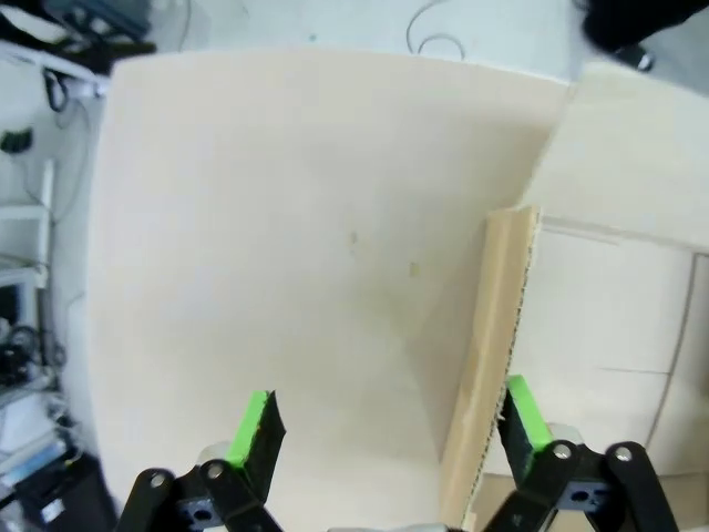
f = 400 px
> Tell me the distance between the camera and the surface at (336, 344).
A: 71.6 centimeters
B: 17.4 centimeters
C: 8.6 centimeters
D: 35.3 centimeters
D
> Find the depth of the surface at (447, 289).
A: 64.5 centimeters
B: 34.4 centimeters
B
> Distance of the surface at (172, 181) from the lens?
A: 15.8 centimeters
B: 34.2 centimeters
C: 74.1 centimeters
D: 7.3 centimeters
B
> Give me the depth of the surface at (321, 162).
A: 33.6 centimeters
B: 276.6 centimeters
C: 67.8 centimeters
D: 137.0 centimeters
A
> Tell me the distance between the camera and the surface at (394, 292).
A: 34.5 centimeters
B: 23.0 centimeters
A
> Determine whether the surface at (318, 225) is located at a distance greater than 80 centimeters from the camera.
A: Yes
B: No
B
